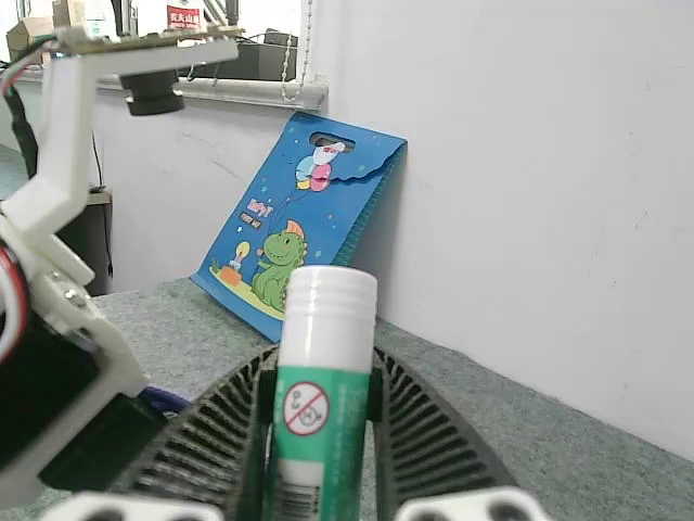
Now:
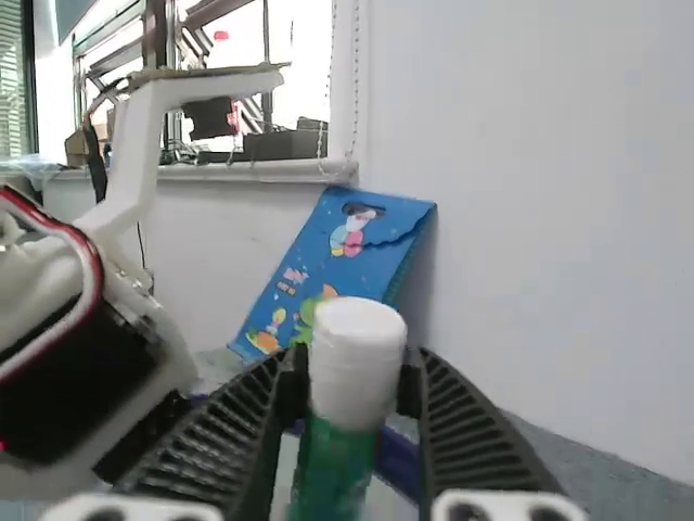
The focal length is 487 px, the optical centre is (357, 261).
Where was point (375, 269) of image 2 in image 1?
[342, 206]
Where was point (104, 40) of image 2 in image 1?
out of view
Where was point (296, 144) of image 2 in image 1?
[262, 64]
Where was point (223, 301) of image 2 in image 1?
[186, 224]
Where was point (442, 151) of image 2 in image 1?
[417, 84]
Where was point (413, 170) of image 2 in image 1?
[385, 103]
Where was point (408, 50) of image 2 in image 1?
out of view
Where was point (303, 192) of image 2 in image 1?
[269, 116]
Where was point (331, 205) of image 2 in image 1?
[298, 133]
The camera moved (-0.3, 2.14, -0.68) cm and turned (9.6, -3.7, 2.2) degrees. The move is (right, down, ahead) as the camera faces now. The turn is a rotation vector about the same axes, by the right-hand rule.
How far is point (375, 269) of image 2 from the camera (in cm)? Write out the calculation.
Same point in image 1: (342, 206)
Lens distortion: small
With the camera's turn undone = (342, 206) rotated by (-9.6, 3.7, -2.2) degrees = (373, 288)
Shift in y = 288 − 269 = 19 px
Pixels from centre = 288 − 261 = 27 px
Depth = (focal length × move down − pixels from centre × move ahead) ÷ shift = (487 × 2.14 − 27 × (-0.68)) ÷ 19 = (1042.18 − (-18.36)) ÷ 19 = 1060.54 ÷ 19 = 55.8 cm
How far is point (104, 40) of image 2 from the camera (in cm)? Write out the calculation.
Same point in image 1: out of view, so can't triangulate
Depth by eye ≈ 186.0 cm
